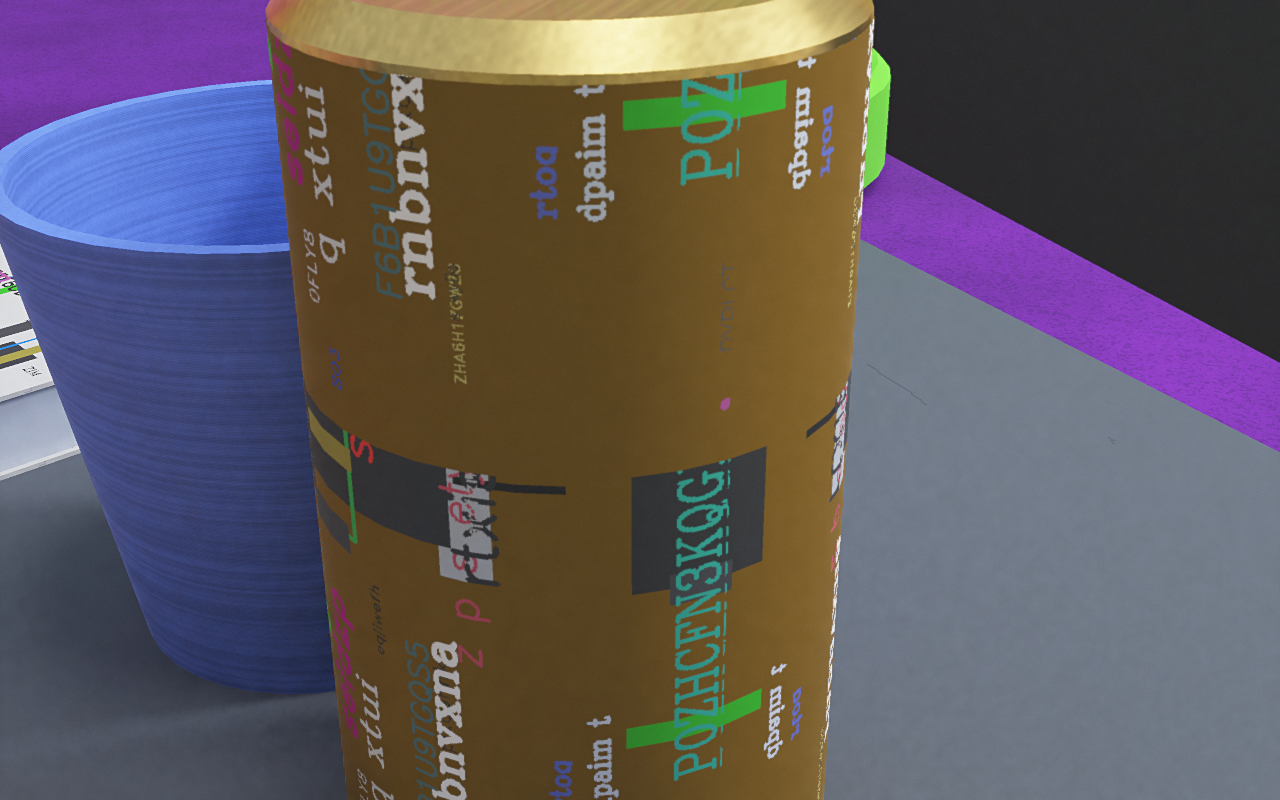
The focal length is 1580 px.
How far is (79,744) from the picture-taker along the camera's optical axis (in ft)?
0.800

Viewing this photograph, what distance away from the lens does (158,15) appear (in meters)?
0.694

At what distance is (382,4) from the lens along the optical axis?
153 mm

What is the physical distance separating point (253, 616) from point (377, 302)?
0.101 meters

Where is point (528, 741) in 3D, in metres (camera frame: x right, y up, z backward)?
(-0.013, -0.039, -0.179)

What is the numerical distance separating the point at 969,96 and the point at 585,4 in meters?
0.809

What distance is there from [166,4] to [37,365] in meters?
0.434

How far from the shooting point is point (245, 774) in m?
0.238

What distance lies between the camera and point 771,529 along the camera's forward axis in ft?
0.577

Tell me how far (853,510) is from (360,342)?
161 millimetres

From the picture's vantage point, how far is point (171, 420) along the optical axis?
22.5 cm

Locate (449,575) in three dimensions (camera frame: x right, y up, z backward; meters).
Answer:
(-0.021, -0.019, -0.172)

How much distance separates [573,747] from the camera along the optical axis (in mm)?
179

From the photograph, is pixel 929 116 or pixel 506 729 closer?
pixel 506 729

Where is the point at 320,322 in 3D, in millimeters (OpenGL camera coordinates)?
(-34, 8, -171)

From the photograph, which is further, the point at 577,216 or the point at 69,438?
the point at 69,438

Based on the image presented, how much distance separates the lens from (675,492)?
166 millimetres

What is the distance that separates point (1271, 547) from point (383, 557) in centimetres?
18.9

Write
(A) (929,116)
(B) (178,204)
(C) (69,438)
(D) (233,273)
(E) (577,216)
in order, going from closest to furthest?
(E) (577,216), (D) (233,273), (B) (178,204), (C) (69,438), (A) (929,116)

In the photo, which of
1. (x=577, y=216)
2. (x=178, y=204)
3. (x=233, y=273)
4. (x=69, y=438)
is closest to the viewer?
(x=577, y=216)

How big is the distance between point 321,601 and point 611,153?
0.393ft

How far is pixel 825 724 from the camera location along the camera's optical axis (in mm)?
207

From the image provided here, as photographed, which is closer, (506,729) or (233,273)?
(506,729)
